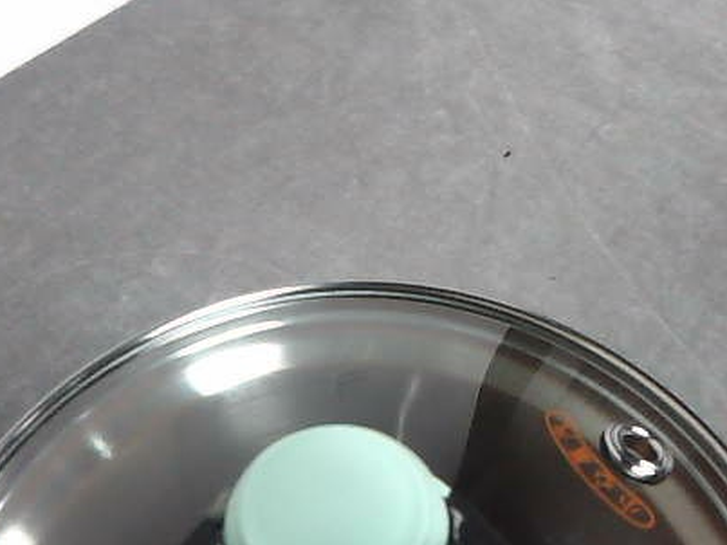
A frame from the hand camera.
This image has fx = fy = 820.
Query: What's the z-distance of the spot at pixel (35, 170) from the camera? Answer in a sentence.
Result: The z-distance from the camera to the spot at pixel (35, 170) is 443 millimeters.
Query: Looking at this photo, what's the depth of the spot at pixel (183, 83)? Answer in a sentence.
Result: The spot at pixel (183, 83) has a depth from the camera of 492 millimeters.
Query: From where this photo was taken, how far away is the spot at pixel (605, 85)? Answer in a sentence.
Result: In camera coordinates, the spot at pixel (605, 85) has a depth of 482 millimeters.
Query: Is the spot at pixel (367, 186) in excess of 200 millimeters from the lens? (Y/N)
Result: Y.
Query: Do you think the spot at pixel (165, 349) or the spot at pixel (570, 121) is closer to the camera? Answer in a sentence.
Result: Between the spot at pixel (165, 349) and the spot at pixel (570, 121), the lens is nearest to the spot at pixel (165, 349).
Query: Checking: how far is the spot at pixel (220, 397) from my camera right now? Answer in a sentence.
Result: From where the picture was taken, the spot at pixel (220, 397) is about 172 millimeters away.
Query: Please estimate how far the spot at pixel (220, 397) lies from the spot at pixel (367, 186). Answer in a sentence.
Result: Measured point to point, the spot at pixel (220, 397) and the spot at pixel (367, 186) are 269 millimeters apart.
